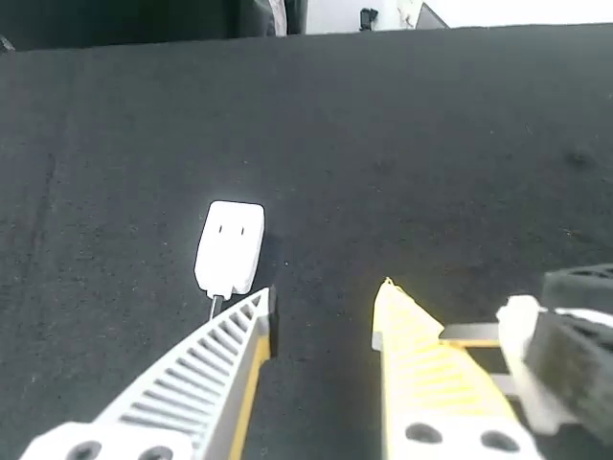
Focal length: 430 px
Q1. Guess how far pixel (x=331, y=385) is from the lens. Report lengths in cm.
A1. About 21.4 centimeters

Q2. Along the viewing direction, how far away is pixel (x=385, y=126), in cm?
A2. About 35.7 centimeters

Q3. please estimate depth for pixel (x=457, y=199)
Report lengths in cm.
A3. About 30.9 centimeters

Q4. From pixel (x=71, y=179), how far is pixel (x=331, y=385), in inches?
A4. About 8.7 inches

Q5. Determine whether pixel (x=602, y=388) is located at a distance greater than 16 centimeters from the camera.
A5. Nope

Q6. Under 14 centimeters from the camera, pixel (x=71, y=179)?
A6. Nope

